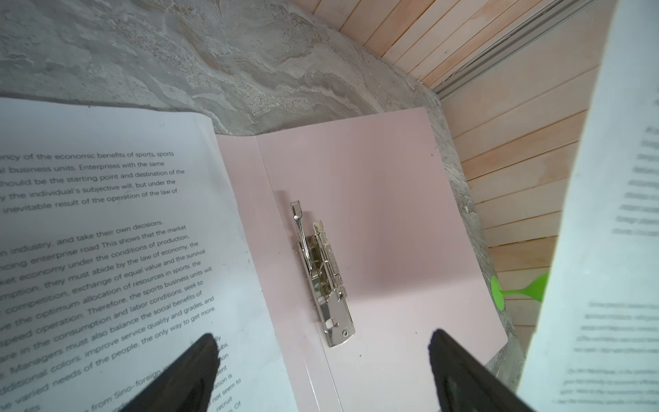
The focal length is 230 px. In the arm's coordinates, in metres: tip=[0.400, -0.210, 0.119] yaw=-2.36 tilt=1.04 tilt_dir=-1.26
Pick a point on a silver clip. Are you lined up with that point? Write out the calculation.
Silver clip: pixel (328, 289)
Where the gripper would land if it went straight down: (233, 335)
Gap right in the picture: about 0.078 m
Gap up in the picture: about 0.034 m
Picture right, in the arm's axes = (cos(yaw), sin(yaw)) = (cos(-2.36), sin(-2.36)) = (-0.710, -0.704)
Picture up, in the arm's axes = (-sin(yaw), cos(yaw)) = (0.704, -0.710)
Move = gap right * picture right + gap up * picture up = 0.078 * (-0.710, -0.704) + 0.034 * (0.704, -0.710) = (-0.031, -0.079) m
Goal = tip + move = (0.400, -0.210) + (-0.031, -0.079) = (0.369, -0.289) m
Distance to move = sqrt((-0.031)^2 + (-0.079)^2) = 0.085 m
Lined up (within 0.02 m)? 0.085 >= 0.02, so no
